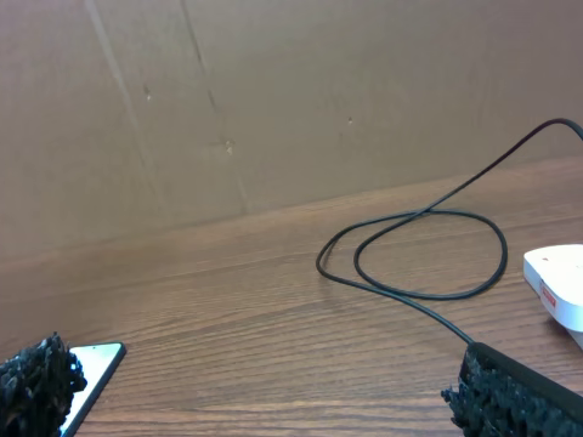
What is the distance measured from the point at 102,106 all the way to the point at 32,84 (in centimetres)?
12.0

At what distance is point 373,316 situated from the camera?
1.219 ft

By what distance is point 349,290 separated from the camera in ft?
1.35

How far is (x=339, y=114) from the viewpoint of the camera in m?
0.58

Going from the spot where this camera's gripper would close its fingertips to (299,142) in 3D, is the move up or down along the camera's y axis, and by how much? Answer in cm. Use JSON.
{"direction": "up", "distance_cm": 15.0}

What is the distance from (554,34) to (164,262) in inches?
23.80

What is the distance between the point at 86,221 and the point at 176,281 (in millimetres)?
297

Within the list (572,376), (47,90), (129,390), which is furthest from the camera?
(47,90)

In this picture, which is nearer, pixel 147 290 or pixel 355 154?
pixel 147 290

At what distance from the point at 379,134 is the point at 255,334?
0.35 m

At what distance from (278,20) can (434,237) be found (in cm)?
35.2

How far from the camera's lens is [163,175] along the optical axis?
0.65 m

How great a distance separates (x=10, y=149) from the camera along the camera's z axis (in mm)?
654

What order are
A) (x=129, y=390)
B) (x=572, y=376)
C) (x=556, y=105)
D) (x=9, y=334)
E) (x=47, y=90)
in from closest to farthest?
(x=572, y=376), (x=129, y=390), (x=9, y=334), (x=556, y=105), (x=47, y=90)

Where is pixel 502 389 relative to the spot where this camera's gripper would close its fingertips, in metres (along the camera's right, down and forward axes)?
(0.047, 0.000, -0.014)

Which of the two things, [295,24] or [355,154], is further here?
[355,154]

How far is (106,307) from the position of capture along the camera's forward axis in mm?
500

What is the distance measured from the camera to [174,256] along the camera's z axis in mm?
582

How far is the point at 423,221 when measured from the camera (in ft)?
1.64

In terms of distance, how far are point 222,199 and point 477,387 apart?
59.0cm

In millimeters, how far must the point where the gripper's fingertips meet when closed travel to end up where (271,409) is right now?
239

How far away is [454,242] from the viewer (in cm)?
44.5

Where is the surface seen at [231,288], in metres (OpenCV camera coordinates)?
(-0.072, 0.084, 0.470)

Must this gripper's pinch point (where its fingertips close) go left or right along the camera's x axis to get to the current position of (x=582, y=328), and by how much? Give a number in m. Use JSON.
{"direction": "right", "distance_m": 0.201}

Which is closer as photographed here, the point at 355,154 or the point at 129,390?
the point at 129,390

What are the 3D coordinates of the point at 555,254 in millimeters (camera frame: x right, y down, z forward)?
(225, 31, 345)

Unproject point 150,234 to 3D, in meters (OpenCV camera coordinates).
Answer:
(-0.251, 0.029, 0.685)
